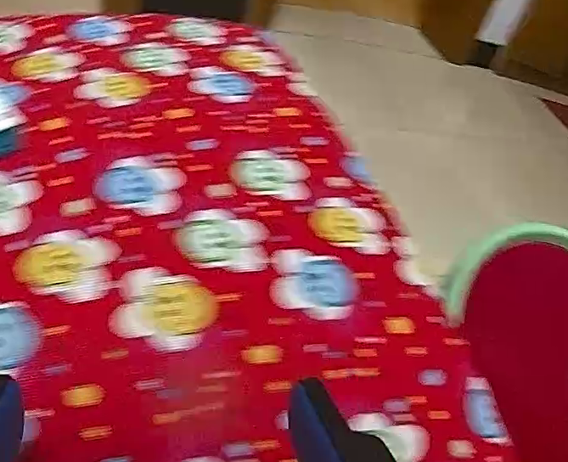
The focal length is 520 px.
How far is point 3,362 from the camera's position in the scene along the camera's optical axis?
17.0cm

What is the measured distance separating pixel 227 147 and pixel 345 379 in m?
0.15

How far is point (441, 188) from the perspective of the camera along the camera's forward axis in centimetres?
136.7

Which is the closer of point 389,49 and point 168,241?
point 168,241

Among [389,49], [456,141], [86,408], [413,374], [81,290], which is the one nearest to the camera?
[86,408]

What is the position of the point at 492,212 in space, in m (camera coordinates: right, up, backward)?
(0.589, 0.053, -1.379)

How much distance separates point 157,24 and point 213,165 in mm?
161

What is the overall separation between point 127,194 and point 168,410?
0.366 ft

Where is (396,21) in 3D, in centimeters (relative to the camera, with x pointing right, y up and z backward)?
(52.0, 88.6, -209.6)

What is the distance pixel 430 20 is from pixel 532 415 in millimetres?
2021

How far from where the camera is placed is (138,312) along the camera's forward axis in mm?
205

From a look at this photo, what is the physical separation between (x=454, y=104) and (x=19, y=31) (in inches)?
65.27

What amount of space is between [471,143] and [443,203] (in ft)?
1.27

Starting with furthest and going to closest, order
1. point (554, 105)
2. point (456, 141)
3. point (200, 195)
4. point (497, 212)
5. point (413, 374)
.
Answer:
1. point (554, 105)
2. point (456, 141)
3. point (497, 212)
4. point (200, 195)
5. point (413, 374)

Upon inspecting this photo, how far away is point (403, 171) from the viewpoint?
53.24 inches

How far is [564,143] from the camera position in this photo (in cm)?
191.2

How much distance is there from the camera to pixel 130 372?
0.19m

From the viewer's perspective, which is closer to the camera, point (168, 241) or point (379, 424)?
point (379, 424)

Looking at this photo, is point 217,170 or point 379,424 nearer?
point 379,424

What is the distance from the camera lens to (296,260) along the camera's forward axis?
0.25 m

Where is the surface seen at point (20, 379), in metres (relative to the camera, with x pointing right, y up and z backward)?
(-0.095, -0.055, -0.168)

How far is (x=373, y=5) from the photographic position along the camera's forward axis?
7.017 feet

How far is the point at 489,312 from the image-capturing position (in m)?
0.40
